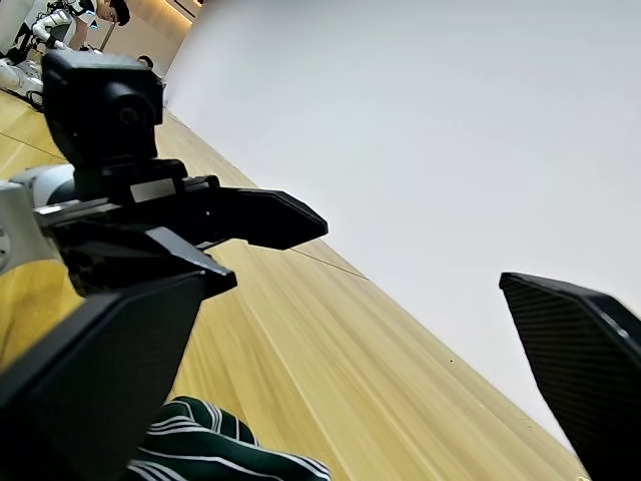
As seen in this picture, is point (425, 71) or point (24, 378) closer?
point (24, 378)

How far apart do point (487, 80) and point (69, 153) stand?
36.55 inches

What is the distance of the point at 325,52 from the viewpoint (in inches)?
46.66

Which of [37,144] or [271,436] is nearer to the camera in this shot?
[271,436]

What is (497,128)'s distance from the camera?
0.757 meters

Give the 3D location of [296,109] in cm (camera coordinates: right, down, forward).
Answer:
(-12.5, -59.4, 122.9)

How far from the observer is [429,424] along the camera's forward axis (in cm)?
40.8

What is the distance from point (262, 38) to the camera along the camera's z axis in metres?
1.470

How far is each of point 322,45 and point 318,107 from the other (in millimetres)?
277

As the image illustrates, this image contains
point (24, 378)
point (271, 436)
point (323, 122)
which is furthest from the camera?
point (323, 122)

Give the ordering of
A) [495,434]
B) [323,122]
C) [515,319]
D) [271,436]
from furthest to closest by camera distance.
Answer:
[323,122] → [495,434] → [271,436] → [515,319]

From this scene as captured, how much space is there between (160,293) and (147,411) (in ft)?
0.083

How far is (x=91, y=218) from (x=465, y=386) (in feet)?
2.143

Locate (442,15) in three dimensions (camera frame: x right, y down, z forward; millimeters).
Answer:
(338, -716, 899)

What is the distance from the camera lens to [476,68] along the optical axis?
812 millimetres

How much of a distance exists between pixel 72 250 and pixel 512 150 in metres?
0.851

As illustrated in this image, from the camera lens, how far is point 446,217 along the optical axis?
0.799 metres

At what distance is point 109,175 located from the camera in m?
0.154

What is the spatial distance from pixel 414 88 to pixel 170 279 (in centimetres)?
102.8

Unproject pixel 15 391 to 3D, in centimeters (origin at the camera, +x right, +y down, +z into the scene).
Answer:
(-4.0, 1.7, 3.8)

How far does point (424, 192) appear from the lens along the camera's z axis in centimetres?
84.4

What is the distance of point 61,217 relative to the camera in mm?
136

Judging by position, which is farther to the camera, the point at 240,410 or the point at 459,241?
the point at 459,241
